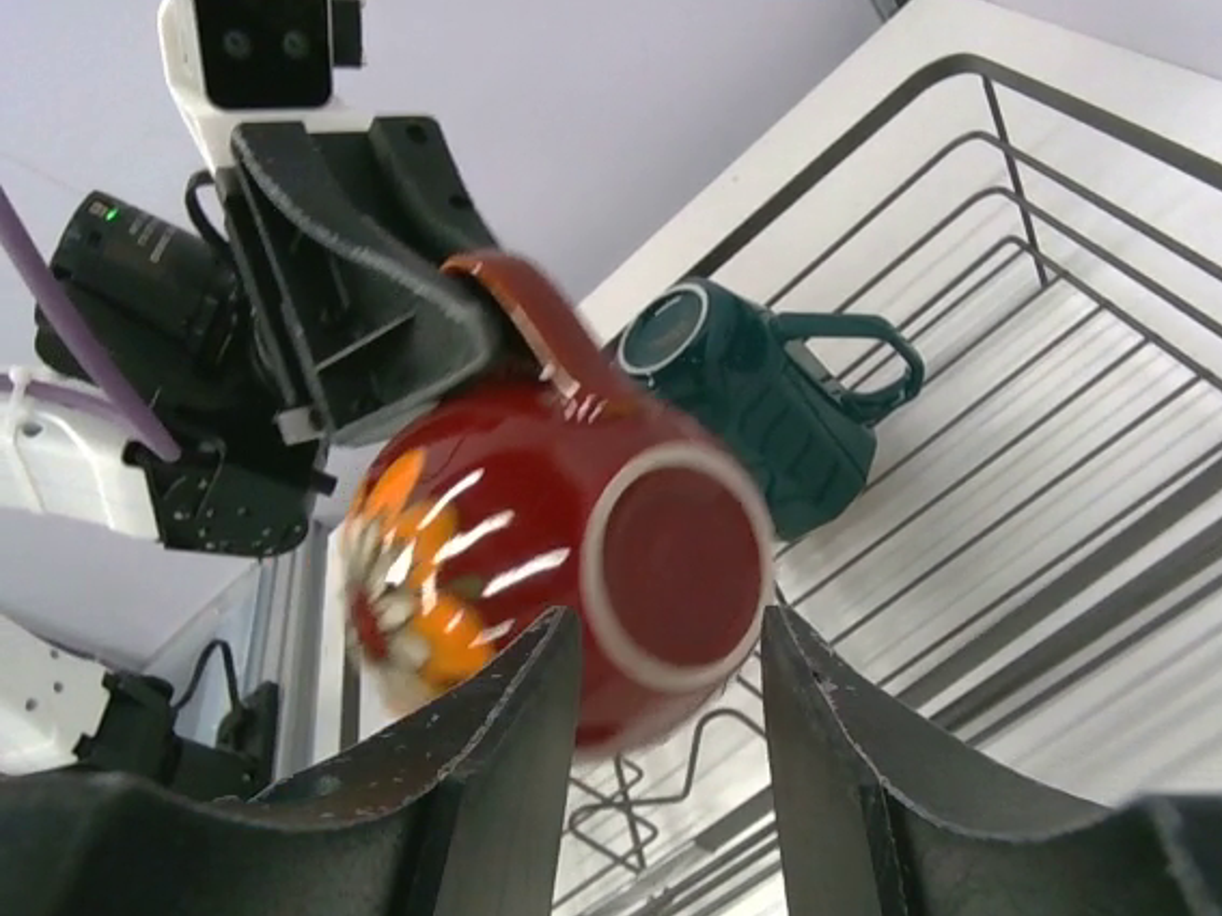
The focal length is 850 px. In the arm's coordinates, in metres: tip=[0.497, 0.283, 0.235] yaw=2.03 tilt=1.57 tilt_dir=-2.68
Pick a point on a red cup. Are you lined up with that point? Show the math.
Red cup: pixel (548, 490)
Where the gripper would land if it went straight down: (1027, 901)
Offset right in the image ≈ -0.027 m
Offset up in the image ≈ 0.040 m
Image right, in the arm's axes = (cos(yaw), sin(yaw)) = (cos(2.03), sin(2.03)) = (-0.443, 0.896)
Image up, in the arm's axes = (-sin(yaw), cos(yaw)) = (-0.896, -0.443)
Move = offset right × image right + offset up × image up = -0.027 × (-0.443, 0.896) + 0.040 × (-0.896, -0.443) = (-0.024, -0.042) m
Target = tip + move = (0.497, 0.283) + (-0.024, -0.042) = (0.473, 0.241) m
Distance to move = √((-0.024)² + (-0.042)²) = 0.048 m
Lined up (within 0.02 m)? 0.048 ≥ 0.02, so no
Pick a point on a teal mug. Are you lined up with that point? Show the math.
Teal mug: pixel (725, 361)
Where the gripper would land if it went straight down: (1027, 901)
Offset right in the image ≈ -0.037 m
Offset up in the image ≈ 0.184 m
Image right, in the arm's axes = (cos(yaw), sin(yaw)) = (cos(2.03), sin(2.03)) = (-0.443, 0.896)
Image up, in the arm's axes = (-sin(yaw), cos(yaw)) = (-0.896, -0.443)
Move = offset right × image right + offset up × image up = -0.037 × (-0.443, 0.896) + 0.184 × (-0.896, -0.443) = (-0.148, -0.115) m
Target = tip + move = (0.497, 0.283) + (-0.148, -0.115) = (0.349, 0.168) m
Distance to move = √((-0.148)² + (-0.115)²) = 0.187 m
Lined up (within 0.02 m)? 0.187 ≥ 0.02, so no
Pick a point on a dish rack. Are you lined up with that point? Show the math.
Dish rack: pixel (1128, 460)
Where the gripper would land if it went straight down: (1027, 901)
Offset right in the image ≈ 0.083 m
Offset up in the image ≈ 0.155 m
Image right, in the arm's axes = (cos(yaw), sin(yaw)) = (cos(2.03), sin(2.03)) = (-0.443, 0.896)
Image up, in the arm's axes = (-sin(yaw), cos(yaw)) = (-0.896, -0.443)
Move = offset right × image right + offset up × image up = 0.083 × (-0.443, 0.896) + 0.155 × (-0.896, -0.443) = (-0.176, 0.006) m
Target = tip + move = (0.497, 0.283) + (-0.176, 0.006) = (0.321, 0.289) m
Distance to move = √((-0.176)² + 0.006²) = 0.176 m
Lined up (within 0.02 m)? 0.176 ≥ 0.02, so no
